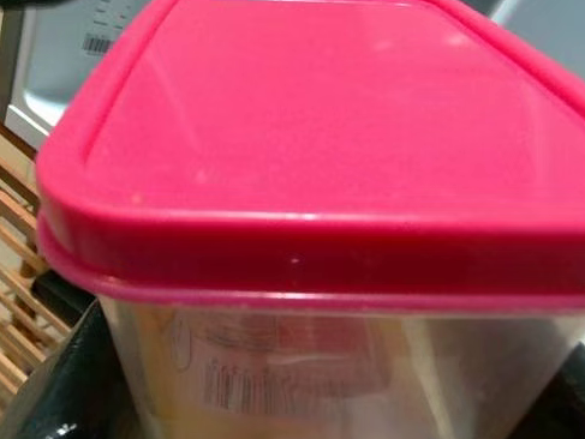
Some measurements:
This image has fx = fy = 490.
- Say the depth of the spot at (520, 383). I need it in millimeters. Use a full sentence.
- The distance from the camera to the spot at (520, 383) is 61 mm.
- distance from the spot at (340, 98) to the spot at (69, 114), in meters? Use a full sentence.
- The distance of the spot at (340, 98) from the spot at (69, 114) is about 0.033 m.
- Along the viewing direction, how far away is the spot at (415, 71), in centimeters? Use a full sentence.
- The camera is separated from the spot at (415, 71) by 7.0 cm.
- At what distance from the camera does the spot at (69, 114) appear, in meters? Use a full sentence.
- The z-distance from the camera to the spot at (69, 114) is 0.056 m.
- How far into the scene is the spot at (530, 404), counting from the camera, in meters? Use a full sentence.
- Looking through the camera, the spot at (530, 404) is about 0.064 m away.
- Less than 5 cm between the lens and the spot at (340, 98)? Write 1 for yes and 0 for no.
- 0
